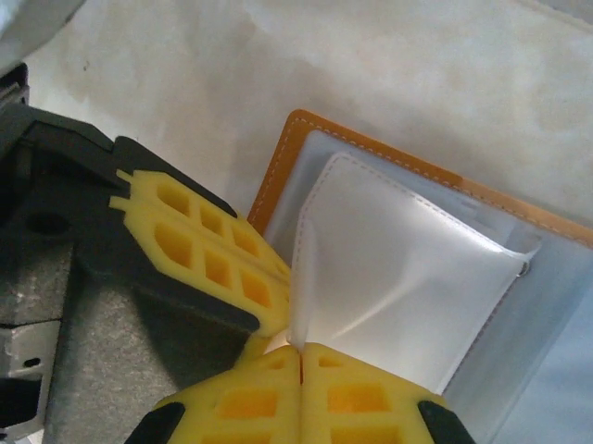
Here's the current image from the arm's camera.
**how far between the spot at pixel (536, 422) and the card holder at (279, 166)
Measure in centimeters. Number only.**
10.8

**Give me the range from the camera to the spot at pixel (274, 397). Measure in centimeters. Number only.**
6.7

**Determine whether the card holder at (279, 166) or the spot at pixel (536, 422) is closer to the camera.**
spot at pixel (536, 422)

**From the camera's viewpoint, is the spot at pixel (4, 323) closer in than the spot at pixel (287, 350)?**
Yes

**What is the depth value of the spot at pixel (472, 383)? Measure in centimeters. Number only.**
10.1

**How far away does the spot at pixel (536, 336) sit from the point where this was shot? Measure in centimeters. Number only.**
9.2

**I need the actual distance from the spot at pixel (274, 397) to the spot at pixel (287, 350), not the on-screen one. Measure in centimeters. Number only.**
1.9

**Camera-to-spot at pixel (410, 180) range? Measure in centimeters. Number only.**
11.3

